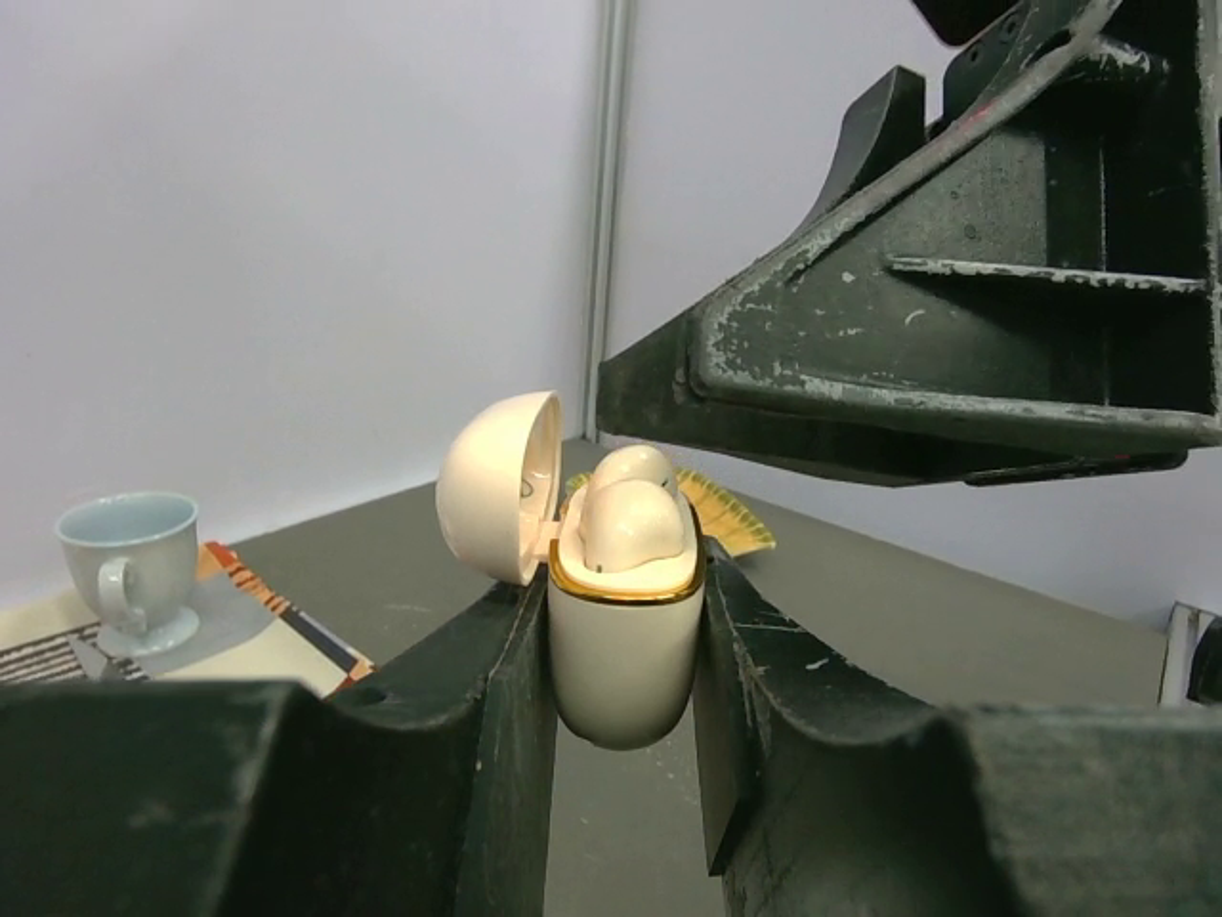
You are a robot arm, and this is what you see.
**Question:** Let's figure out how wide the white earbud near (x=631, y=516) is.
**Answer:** 1.4 cm

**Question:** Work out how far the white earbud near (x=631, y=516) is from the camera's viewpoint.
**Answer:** 10.3 cm

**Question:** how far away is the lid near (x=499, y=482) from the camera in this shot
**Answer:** 10.0 cm

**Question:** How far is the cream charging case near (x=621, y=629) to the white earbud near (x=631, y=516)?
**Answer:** 1.5 cm

